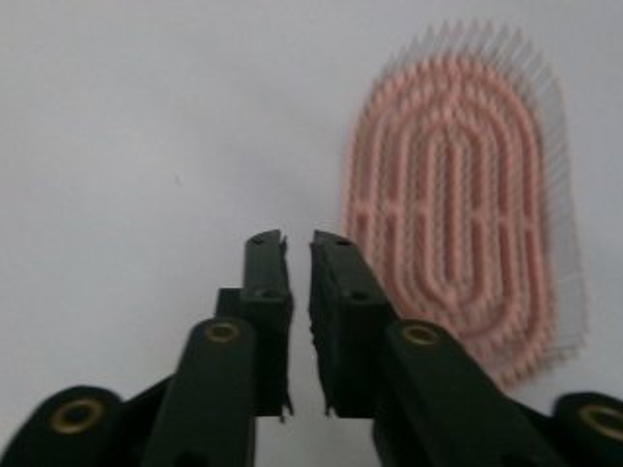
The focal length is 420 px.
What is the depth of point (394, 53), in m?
0.182
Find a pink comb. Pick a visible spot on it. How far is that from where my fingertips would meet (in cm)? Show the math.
Where the fingertips would meet: at (287, 258), depth ≈ 11.2 cm
Pink comb: at (460, 228), depth ≈ 14.6 cm
Ahead = object depth - fingertip depth = 14.6 - 11.2 = 3.4 cm
Right of the fingertips ≈ 6.2 cm
Down from the fingertips ≈ -0.8 cm
Total distance = √(ahead² + right² + down²) = √(3.4² + 6.2² + (-0.8)²) = 7.1 cm
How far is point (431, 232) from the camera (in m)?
0.147
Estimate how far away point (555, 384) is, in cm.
13.6
